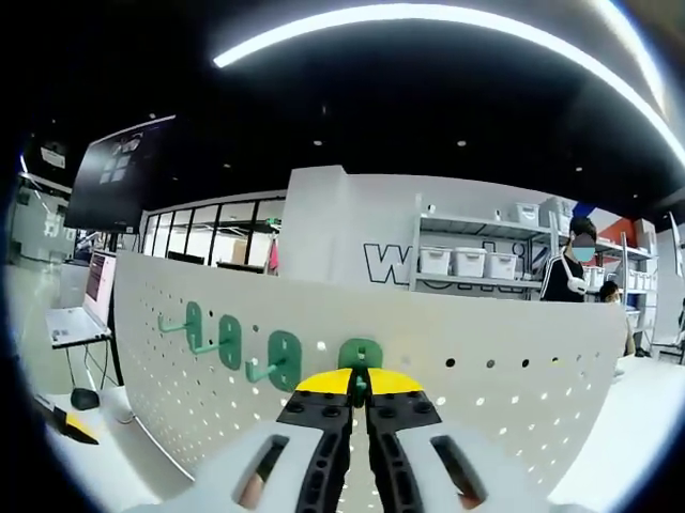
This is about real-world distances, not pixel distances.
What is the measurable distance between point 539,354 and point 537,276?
9.098 feet

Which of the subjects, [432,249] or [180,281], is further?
[432,249]

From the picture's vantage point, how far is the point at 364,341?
0.125m

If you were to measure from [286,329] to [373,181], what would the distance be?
283.1cm

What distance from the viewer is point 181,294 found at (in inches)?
6.75

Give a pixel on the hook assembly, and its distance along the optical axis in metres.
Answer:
(361, 354), 0.122 metres

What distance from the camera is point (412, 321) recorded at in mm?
122

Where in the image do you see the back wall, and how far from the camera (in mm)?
(401, 262), 2558 mm

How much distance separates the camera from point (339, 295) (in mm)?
134

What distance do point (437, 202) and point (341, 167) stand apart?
1.338 meters

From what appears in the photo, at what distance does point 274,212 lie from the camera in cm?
348.8

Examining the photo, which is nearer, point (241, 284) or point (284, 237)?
point (241, 284)

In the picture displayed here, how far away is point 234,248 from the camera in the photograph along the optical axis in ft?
12.134

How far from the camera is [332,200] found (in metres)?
2.710

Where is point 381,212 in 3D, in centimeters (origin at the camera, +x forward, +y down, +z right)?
(267.1, -60.6, 31.6)

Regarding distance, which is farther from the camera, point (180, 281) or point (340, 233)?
point (340, 233)

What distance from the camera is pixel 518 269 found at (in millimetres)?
2184

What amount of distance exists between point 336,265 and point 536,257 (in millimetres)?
2480

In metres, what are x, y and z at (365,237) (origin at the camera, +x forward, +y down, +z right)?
(2.683, -0.293, 0.122)
